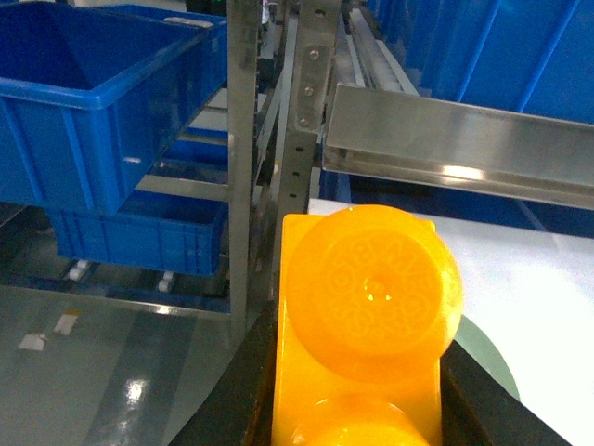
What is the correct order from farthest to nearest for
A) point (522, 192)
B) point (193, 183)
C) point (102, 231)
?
point (102, 231) → point (193, 183) → point (522, 192)

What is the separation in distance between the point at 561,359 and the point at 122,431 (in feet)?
3.136

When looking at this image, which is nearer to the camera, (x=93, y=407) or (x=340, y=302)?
(x=340, y=302)

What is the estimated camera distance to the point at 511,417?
0.206 ft

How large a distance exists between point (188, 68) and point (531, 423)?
79.3 cm

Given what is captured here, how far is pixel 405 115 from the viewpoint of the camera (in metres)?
0.397

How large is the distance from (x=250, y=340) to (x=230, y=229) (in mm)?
647

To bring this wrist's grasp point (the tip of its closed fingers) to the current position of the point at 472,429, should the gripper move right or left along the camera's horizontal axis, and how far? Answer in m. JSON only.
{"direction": "right", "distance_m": 0.020}

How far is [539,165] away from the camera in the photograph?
0.423m

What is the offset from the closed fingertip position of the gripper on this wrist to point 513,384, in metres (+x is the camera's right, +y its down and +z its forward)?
(0.188, 0.123, 0.252)

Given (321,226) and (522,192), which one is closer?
(321,226)

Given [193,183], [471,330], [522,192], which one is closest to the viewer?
[471,330]

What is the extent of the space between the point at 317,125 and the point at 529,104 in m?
0.274

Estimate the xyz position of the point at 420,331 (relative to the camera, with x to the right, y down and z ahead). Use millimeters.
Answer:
(20, 18, 65)

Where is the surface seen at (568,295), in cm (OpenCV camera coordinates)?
(32.5, 8.0, 46.3)

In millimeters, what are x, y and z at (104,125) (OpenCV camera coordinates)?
(-233, -121, 436)

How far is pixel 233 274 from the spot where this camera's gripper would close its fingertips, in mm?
723

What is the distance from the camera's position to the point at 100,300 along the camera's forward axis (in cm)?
89.6

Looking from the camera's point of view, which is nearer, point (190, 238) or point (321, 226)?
point (321, 226)

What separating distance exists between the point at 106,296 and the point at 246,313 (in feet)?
1.101

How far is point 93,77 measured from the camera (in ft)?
2.701

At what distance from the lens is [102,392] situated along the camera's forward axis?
97.6cm

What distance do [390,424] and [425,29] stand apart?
460 millimetres

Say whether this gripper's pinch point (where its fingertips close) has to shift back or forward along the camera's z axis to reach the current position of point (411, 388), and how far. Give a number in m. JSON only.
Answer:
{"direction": "back", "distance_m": 0.029}

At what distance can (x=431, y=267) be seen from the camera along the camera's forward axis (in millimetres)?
65

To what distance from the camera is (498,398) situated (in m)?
0.065

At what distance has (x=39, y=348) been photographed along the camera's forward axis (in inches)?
40.82
